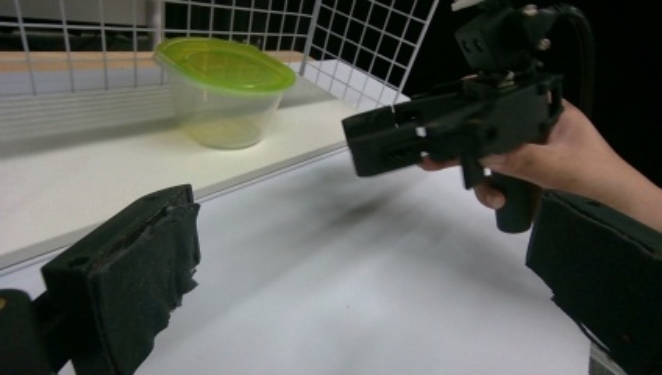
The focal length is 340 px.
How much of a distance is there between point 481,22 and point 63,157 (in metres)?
0.279

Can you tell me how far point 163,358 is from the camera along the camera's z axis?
0.157 metres

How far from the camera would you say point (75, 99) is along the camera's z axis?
27.4 cm

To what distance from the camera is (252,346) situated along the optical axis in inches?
6.85

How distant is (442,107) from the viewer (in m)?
0.237

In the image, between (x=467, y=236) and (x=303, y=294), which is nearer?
(x=303, y=294)

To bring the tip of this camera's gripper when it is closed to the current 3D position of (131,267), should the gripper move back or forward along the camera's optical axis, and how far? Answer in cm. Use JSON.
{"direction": "back", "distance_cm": 5.1}

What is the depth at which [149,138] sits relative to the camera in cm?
26.3

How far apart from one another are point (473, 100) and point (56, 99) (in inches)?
12.37

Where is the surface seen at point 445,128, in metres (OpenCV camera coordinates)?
(0.062, -0.031, 0.179)

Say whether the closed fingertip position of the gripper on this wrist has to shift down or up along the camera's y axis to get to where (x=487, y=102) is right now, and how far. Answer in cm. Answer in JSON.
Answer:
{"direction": "up", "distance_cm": 5.4}

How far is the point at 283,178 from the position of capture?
0.981 feet

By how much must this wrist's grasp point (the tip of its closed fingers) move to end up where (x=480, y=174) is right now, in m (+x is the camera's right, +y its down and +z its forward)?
(0.074, -0.014, 0.077)

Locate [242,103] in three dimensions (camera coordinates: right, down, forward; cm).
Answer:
(-6.5, -6.2, 25.3)

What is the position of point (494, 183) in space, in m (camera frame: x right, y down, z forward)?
(0.118, -0.002, 0.242)

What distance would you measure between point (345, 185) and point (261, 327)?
0.548 feet

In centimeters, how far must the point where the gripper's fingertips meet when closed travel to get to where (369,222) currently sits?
17.8

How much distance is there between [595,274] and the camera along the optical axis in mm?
69

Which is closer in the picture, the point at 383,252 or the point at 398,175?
the point at 383,252

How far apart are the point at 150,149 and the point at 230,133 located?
0.060 metres

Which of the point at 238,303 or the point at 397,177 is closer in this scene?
the point at 238,303

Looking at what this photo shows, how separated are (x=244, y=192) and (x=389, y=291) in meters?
0.133

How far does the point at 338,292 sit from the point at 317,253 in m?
0.033

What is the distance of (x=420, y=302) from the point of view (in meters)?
0.232

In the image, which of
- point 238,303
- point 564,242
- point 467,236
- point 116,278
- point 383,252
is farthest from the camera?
point 467,236

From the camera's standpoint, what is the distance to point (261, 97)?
0.846 ft

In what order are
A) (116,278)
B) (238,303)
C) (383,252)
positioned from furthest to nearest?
(383,252), (238,303), (116,278)
